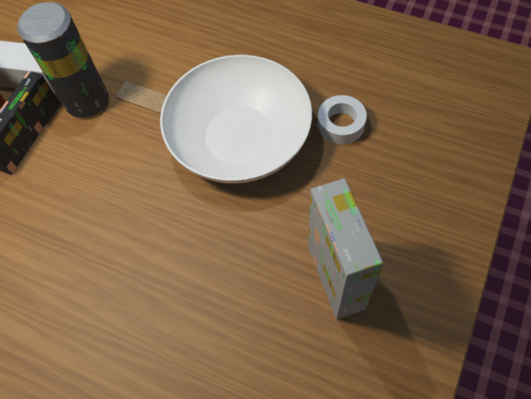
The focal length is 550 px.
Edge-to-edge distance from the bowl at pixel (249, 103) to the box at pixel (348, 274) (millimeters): 74
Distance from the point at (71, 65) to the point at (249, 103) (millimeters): 197
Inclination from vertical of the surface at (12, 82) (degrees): 0
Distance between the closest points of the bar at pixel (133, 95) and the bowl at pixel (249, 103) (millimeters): 28
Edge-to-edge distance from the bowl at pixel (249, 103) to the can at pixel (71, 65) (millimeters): 84
